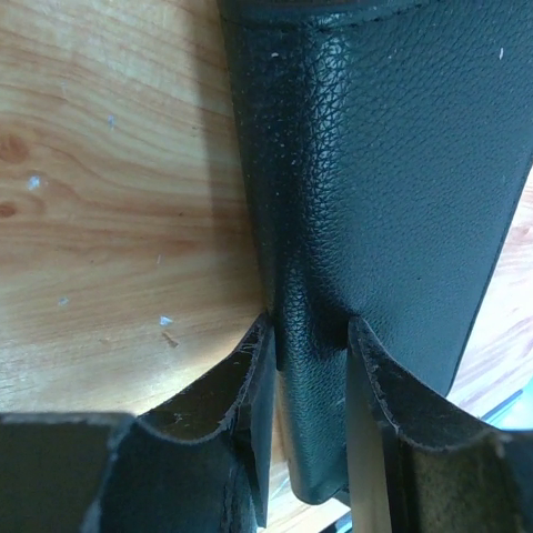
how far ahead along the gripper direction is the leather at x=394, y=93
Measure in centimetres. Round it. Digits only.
2
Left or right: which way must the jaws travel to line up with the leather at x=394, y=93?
right
